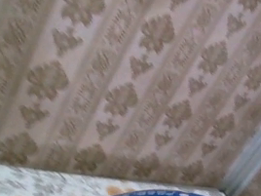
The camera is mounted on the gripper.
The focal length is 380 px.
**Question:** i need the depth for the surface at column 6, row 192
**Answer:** 58.0 cm

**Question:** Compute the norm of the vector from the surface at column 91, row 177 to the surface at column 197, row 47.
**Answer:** 31.3 cm

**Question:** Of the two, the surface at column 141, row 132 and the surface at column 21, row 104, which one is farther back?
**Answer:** The surface at column 141, row 132

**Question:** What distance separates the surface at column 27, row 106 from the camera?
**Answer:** 61.8 cm

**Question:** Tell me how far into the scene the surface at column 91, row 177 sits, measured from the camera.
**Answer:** 71.6 cm

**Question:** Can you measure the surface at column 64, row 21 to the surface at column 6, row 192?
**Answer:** 27.0 cm

